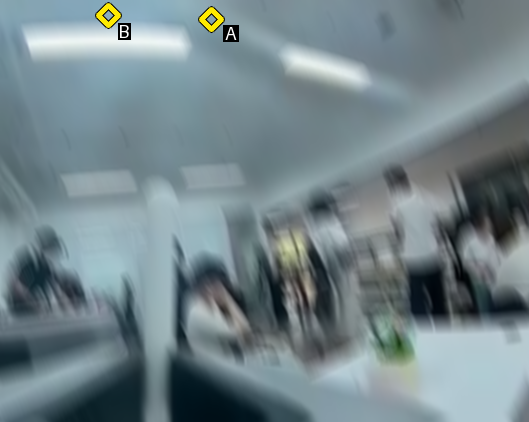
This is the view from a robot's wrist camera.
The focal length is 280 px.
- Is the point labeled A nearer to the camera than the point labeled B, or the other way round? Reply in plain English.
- Pretty sure it's the point labeled B.
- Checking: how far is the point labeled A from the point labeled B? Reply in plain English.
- It's about 1.11 metres.
